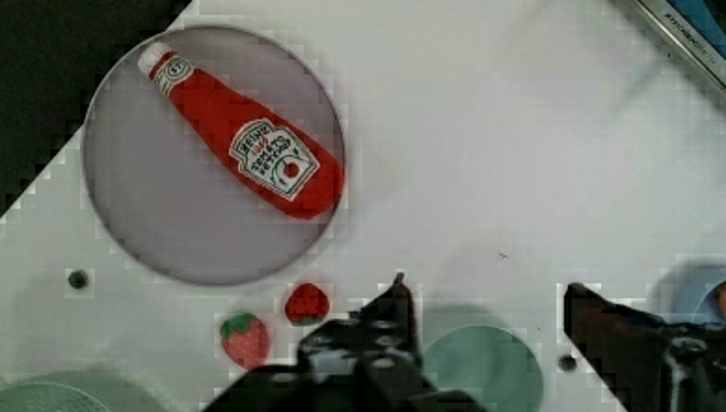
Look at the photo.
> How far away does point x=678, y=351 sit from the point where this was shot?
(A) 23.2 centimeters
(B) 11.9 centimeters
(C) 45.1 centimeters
B
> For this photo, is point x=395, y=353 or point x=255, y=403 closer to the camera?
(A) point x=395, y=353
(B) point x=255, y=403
B
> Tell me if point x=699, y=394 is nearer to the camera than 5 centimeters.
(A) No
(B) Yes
A
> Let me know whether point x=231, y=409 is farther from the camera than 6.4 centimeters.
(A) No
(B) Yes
B
